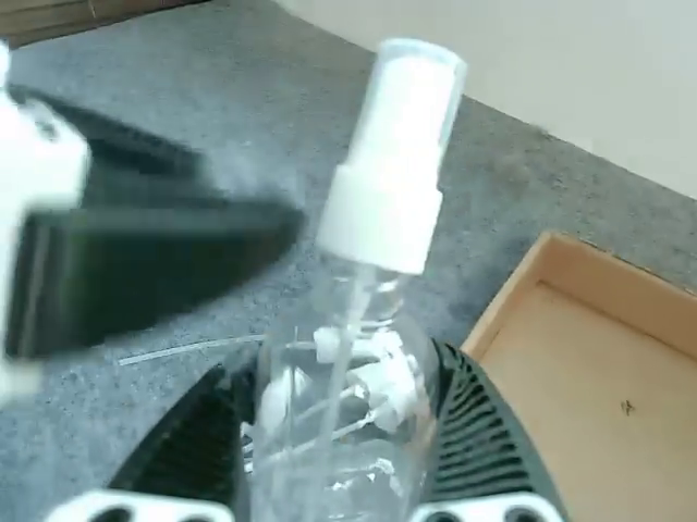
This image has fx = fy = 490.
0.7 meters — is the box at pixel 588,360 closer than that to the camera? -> Yes.
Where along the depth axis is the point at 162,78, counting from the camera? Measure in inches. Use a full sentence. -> The range from the camera to the point at 162,78 is 18.9 inches.
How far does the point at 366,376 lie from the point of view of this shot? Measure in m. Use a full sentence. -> The point at 366,376 appears at a camera distance of 0.098 meters.
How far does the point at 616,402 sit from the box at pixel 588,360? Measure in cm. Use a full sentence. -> The actual distance between the box at pixel 588,360 and the point at 616,402 is close to 2.7 centimeters.
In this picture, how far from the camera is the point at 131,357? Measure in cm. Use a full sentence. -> Relative to the camera, the point at 131,357 sits at a depth of 27.1 centimeters.
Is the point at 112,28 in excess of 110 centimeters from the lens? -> No.
